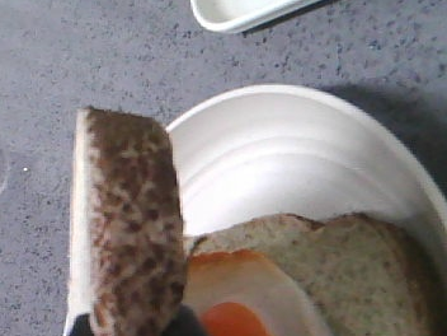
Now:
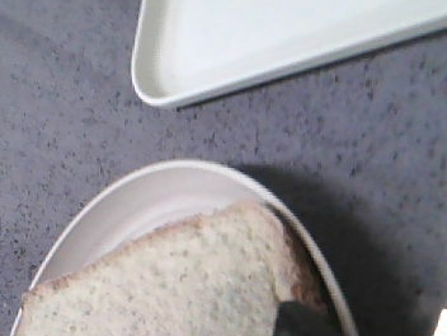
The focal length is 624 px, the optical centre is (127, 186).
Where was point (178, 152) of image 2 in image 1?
[246, 80]
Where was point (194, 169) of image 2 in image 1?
[269, 94]
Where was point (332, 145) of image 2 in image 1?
[433, 54]
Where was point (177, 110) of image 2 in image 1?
[243, 34]
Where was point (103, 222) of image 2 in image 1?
hidden
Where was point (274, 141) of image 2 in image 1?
[361, 57]
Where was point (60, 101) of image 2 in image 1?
[115, 40]
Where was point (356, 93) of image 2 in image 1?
out of view
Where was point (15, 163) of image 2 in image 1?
[72, 110]
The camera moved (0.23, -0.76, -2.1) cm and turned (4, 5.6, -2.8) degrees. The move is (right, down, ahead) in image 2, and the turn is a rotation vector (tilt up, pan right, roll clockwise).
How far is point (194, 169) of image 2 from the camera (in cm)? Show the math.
Match in image 1: (269, 94)
Lens distortion: small
With the camera's turn undone = (269, 94) rotated by (-4, -5.6, 2.8) degrees = (208, 145)
Parallax in y = 145 − 169 = -24 px
Pixels from centre = 145 − 186 = -41 px
Depth = (focal length × move down − pixels from centre × move ahead) ÷ parallax = (624 × (-0.76) − (-41) × (-2.1)) ÷ (-24) = (-474.24 − 86.1) ÷ (-24) = -560.34 ÷ (-24) = 23.3 cm
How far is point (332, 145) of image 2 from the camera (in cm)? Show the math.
Match in image 1: (433, 54)
Lens distortion: small
With the camera's turn undone = (433, 54) rotated by (-4, -5.6, 2.8) degrees = (362, 116)
Parallax in x = 362 − 332 = 30 px
Pixels from centre = 362 − 127 = 235 px
Depth = (focal length × move right − pixels from centre × move ahead) ÷ parallax = (624 × 0.23 − 235 × (-2.1)) ÷ 30 = (143.52 − (-493.5)) ÷ 30 = 637.02 ÷ 30 = 21.2 cm
